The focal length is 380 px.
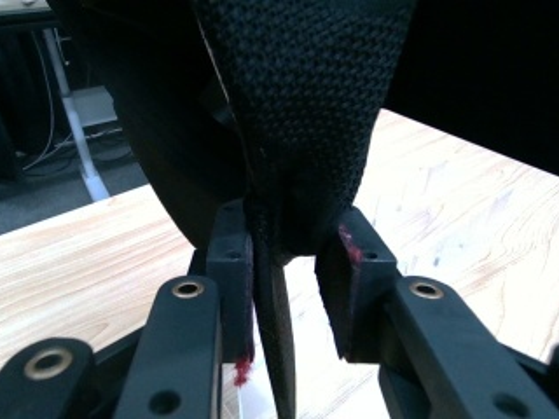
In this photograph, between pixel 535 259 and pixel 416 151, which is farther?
pixel 416 151

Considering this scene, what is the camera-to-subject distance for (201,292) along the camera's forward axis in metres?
0.07

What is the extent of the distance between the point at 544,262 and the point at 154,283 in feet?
1.19

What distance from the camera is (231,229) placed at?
0.283ft

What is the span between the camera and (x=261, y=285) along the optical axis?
0.09m

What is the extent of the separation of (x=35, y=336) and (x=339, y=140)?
0.31m

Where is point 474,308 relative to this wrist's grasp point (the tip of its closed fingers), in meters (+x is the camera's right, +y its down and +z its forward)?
(0.160, 0.076, 0.211)

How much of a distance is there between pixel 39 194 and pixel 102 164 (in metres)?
0.33

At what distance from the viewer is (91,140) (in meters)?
1.96

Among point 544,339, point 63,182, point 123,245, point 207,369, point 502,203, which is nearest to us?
point 207,369

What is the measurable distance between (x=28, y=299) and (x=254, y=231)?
0.32 meters

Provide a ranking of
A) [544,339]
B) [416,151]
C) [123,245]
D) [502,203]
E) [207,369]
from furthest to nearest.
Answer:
[416,151], [502,203], [123,245], [544,339], [207,369]

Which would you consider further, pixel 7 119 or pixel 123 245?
pixel 7 119

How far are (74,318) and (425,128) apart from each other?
21.17 inches

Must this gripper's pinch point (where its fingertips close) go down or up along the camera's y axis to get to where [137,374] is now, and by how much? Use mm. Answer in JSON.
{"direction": "down", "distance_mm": 17}

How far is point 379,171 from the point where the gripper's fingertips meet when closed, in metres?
0.40

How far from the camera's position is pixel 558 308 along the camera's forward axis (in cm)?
32.8

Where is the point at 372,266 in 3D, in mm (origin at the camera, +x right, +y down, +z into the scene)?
(18, 11, 76)

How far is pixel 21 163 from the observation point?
1.65m

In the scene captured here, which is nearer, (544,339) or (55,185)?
(544,339)

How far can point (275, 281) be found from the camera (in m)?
0.09

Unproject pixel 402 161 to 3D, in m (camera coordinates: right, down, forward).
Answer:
(0.161, -0.064, 0.513)

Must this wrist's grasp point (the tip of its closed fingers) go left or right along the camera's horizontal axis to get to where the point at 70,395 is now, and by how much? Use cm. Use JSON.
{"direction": "left", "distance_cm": 2.8}

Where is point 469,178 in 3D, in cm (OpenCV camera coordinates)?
(23.3, -3.8, 48.4)

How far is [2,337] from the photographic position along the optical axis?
0.908 feet

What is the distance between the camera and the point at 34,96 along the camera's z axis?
1.55 m

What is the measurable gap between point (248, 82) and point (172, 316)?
41 millimetres
